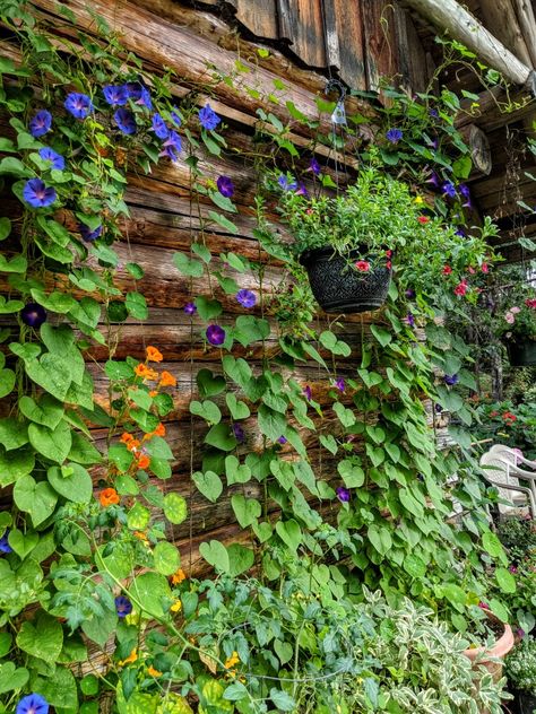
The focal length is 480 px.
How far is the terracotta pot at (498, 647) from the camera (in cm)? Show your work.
Endpoints: (494, 615), (473, 664)
Real span ≈ 16.9 cm
Span in the image = √((494 - 473)² + (664 - 615)²) = 53 px
Depth = focal length · real span / span in the image = 480 · 16.9 / 53 = 153.1 cm
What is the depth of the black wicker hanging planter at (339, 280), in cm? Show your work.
Endpoints: (305, 271), (391, 271)
Real span ≈ 26.0 cm
Span in the image = 391 - 305 = 86 px
Depth = focal length · real span / span in the image = 480 · 26.0 / 86 = 145.1 cm
